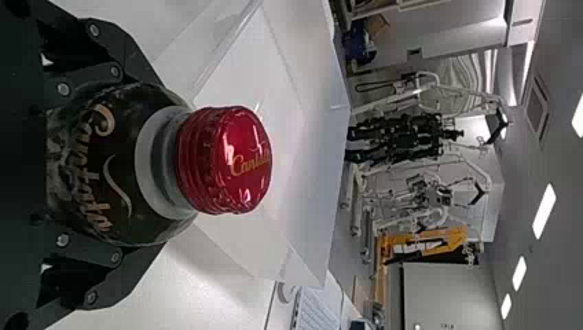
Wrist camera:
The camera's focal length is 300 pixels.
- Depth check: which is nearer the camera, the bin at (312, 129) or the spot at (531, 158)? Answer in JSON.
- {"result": "bin at (312, 129)"}
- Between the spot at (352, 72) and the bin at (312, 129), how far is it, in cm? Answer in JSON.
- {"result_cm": 451.4}
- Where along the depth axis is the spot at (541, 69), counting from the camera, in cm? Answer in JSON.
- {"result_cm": 395.6}
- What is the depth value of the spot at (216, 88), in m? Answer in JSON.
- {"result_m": 0.323}
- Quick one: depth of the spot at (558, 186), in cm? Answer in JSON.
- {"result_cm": 389.3}
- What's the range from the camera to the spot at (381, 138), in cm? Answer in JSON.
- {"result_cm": 295.0}
